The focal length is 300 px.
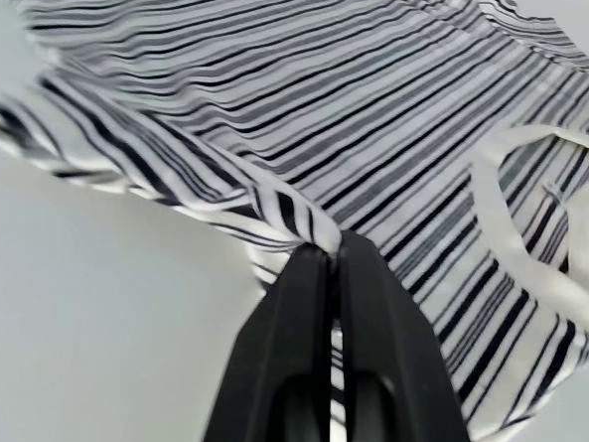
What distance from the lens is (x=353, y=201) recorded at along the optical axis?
0.166 metres

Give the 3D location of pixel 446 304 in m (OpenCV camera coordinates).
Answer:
(0.074, 0.040, 0.140)

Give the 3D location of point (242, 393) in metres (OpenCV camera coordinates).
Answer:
(-0.009, 0.030, 0.051)

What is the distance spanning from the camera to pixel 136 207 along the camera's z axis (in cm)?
13.6

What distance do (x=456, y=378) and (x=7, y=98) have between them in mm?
232

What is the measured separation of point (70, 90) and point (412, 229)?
18.4 centimetres

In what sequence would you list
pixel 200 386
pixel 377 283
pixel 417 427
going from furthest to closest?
pixel 200 386, pixel 377 283, pixel 417 427

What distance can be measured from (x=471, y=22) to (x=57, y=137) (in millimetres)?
349

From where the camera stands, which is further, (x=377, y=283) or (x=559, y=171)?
(x=559, y=171)

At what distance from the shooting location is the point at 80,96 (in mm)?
151

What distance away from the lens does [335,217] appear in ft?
0.520

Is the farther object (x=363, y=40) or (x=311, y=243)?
(x=363, y=40)

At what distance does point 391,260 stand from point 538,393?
83 millimetres

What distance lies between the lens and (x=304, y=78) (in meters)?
0.213

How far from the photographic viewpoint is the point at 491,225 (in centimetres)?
17.0

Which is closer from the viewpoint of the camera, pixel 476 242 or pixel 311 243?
pixel 311 243

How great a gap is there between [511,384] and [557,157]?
0.176m

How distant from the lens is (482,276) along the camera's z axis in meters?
0.150

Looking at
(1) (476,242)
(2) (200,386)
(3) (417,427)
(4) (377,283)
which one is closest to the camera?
(3) (417,427)

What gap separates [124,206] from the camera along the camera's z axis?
13.6cm

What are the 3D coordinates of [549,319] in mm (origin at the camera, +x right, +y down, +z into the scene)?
(126, 49, 139)

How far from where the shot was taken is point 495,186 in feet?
0.618

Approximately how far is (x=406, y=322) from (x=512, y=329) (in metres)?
0.116
